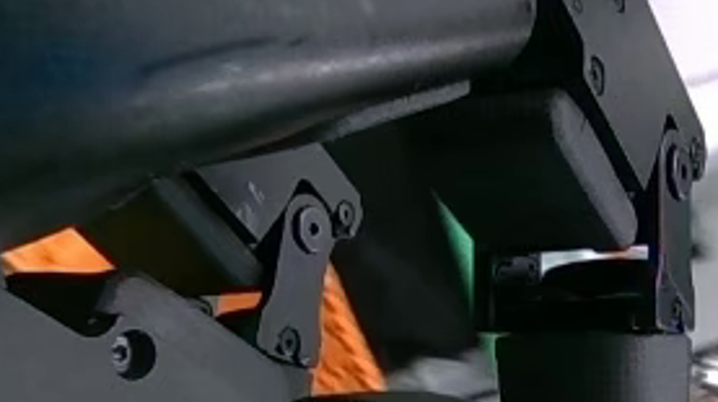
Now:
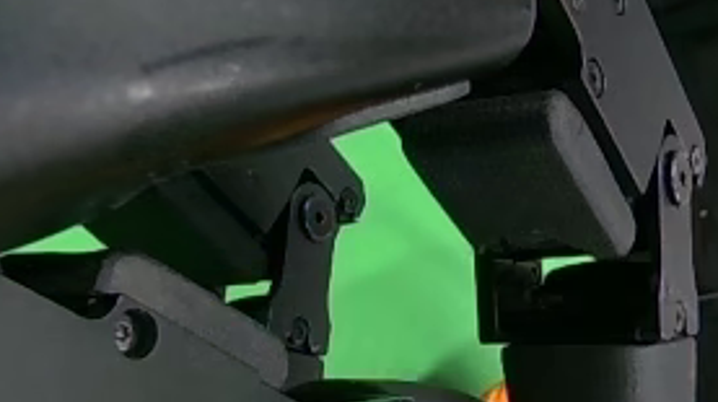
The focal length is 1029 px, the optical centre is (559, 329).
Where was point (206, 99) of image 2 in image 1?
on the gripper
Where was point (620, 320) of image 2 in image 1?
moved
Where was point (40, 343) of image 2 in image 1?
on the gripper
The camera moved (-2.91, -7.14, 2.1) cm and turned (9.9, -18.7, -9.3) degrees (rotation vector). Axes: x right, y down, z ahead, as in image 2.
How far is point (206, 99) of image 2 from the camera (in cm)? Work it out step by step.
In image 1: it moves with the camera, so can't triangulate
Depth: about 6.6 cm
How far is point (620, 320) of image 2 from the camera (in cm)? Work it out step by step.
In image 1: it moved, so can't triangulate
Depth: about 14.0 cm
